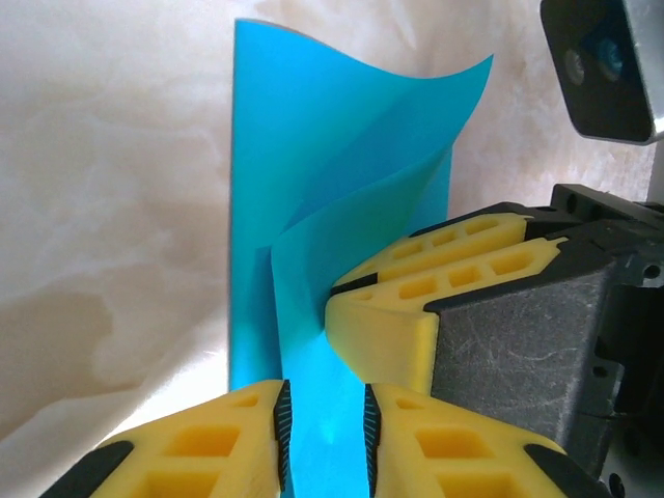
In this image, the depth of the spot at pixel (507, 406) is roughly 4 inches.
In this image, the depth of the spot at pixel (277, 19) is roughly 4 inches.
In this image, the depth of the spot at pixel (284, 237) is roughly 5 inches.
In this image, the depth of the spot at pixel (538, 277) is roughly 3 inches.
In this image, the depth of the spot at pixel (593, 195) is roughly 5 inches.
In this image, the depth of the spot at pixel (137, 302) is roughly 4 inches.
